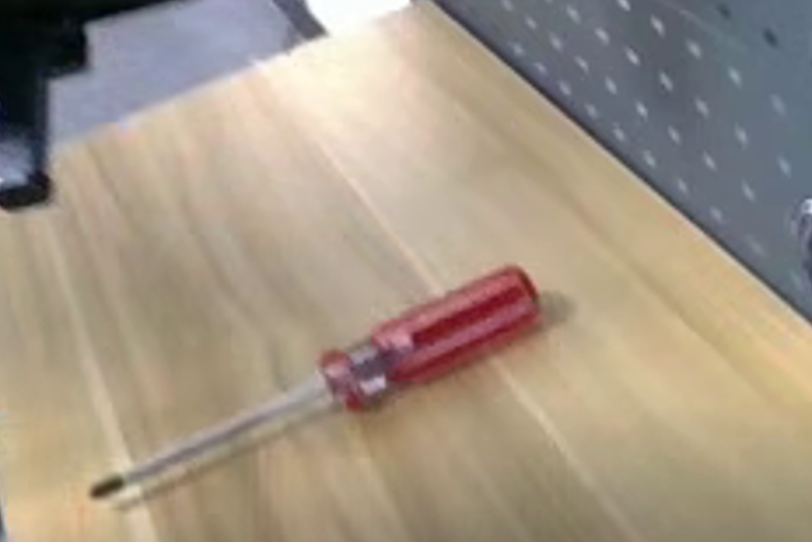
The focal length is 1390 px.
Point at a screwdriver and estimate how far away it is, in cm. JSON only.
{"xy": [460, 326], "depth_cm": 50.7}
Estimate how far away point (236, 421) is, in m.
0.51
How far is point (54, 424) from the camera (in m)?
0.54
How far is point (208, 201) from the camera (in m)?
0.65
